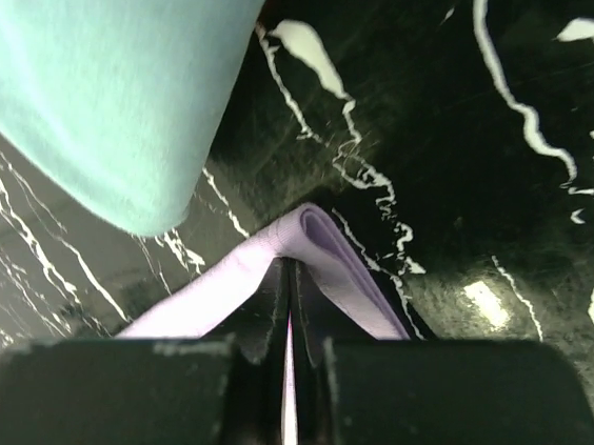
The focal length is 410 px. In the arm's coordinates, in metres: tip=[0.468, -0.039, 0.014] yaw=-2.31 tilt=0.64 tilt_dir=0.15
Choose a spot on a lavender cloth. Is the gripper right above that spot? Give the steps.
Lavender cloth: at (304, 236)
Where the gripper would land: (295, 262)
Offset right in the image ≈ 0.009 m
Offset up in the image ≈ 0.018 m
Image right, in the arm's axes = (cos(yaw), sin(yaw)) = (cos(-2.31), sin(-2.31)) = (-0.674, -0.739)
Image up, in the arm's axes = (-sin(yaw), cos(yaw)) = (0.739, -0.674)
Move = offset right × image right + offset up × image up = 0.009 × (-0.674, -0.739) + 0.018 × (0.739, -0.674) = (0.007, -0.019) m
Target = tip + move = (0.468, -0.039) + (0.007, -0.019) = (0.475, -0.058) m
Distance to move = √(0.007² + (-0.019)²) = 0.02025 m
Lined up (within 0.02 m)? 0.02025 ≥ 0.02, so no
